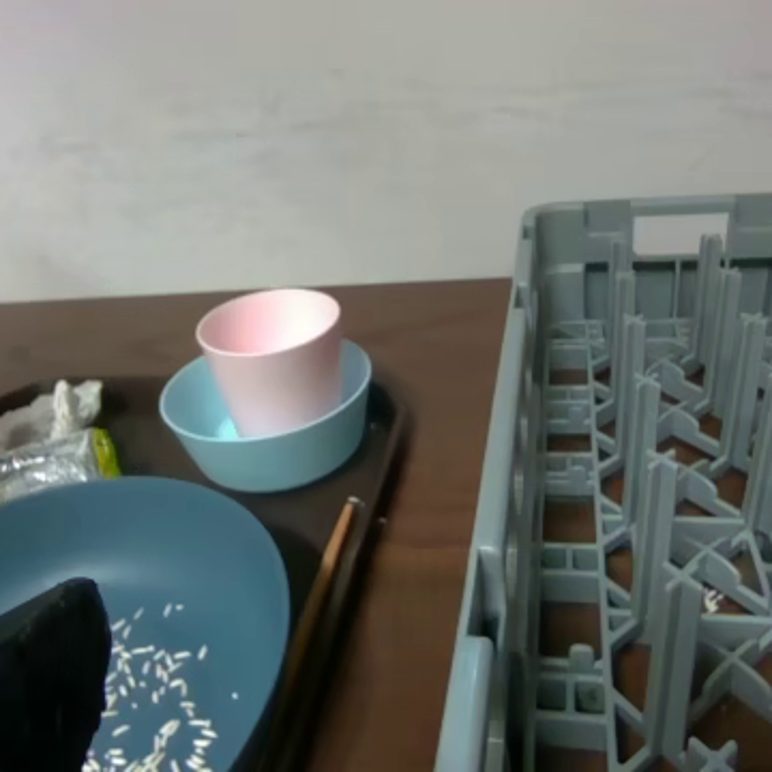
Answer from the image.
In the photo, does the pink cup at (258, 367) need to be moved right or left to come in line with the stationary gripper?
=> Right.
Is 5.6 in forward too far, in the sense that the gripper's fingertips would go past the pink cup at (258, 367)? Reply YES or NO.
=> NO.
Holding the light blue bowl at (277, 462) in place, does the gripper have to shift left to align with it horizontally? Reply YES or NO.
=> YES.
